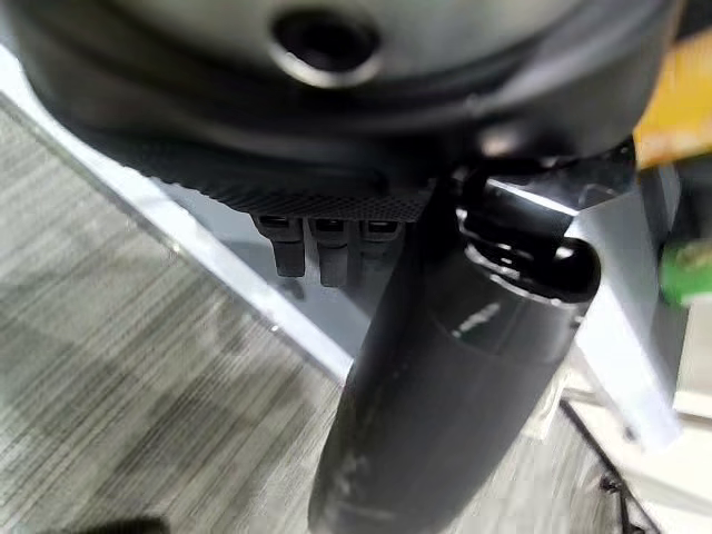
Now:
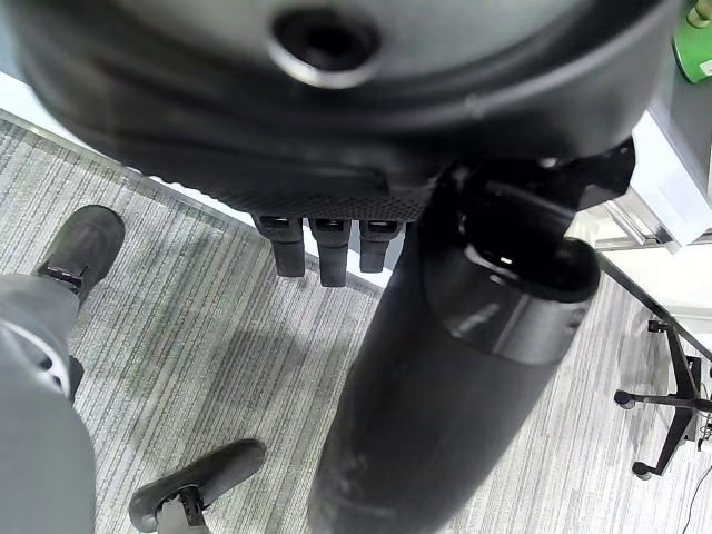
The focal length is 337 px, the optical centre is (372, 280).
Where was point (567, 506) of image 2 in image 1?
out of view
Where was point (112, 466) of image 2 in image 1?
out of view
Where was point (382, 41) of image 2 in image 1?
on the gripper
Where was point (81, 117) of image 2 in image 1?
on the gripper
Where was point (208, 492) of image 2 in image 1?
out of view
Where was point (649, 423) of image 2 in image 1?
out of view
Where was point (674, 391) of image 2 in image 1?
out of view
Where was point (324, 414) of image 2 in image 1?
[247, 508]
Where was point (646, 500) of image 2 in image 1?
out of view
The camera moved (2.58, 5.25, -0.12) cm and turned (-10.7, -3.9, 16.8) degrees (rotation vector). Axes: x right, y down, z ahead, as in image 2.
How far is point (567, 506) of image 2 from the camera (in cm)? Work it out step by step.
In image 1: out of view, so can't triangulate
Estimated depth: about 96.2 cm
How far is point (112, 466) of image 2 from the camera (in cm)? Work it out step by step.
In image 1: out of view, so can't triangulate
Estimated depth: about 48.4 cm
